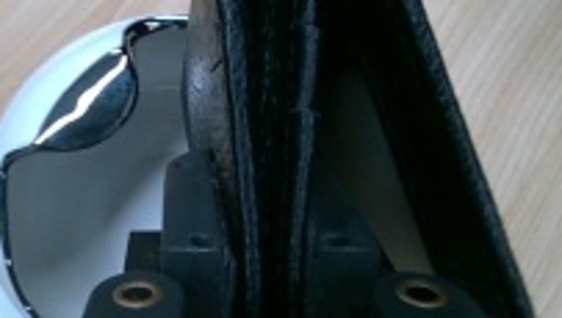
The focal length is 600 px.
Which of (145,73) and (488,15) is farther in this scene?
(488,15)

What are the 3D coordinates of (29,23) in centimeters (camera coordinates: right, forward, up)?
(-14.1, 32.1, 7.7)

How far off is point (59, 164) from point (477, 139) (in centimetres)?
21.6

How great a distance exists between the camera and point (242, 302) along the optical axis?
82 mm

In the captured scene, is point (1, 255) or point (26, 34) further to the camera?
point (26, 34)

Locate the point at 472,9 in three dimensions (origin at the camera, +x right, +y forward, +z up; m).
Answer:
(0.101, 0.347, 0.081)

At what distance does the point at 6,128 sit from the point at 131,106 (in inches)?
1.73

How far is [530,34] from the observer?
34.5 centimetres

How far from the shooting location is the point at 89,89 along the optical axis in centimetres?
18.6

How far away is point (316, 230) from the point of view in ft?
0.274

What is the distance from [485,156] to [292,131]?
0.256 m

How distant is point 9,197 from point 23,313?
0.130 ft

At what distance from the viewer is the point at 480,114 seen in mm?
328

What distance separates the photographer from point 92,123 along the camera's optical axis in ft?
0.606

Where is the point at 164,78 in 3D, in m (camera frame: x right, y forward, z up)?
(-0.041, 0.206, 0.028)

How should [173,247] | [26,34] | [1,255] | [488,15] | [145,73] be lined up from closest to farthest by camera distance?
[173,247]
[1,255]
[145,73]
[26,34]
[488,15]

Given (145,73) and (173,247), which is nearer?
(173,247)

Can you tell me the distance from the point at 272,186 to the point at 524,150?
0.266m

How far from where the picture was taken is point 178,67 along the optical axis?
0.210 m

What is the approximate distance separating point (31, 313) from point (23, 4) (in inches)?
8.12

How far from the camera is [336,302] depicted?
3.15 inches

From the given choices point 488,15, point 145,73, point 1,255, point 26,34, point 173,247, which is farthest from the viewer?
point 488,15

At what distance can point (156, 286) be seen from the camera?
7.3 centimetres
